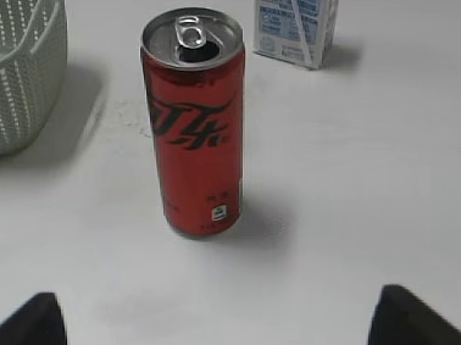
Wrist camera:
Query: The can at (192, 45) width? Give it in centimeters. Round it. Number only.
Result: 6
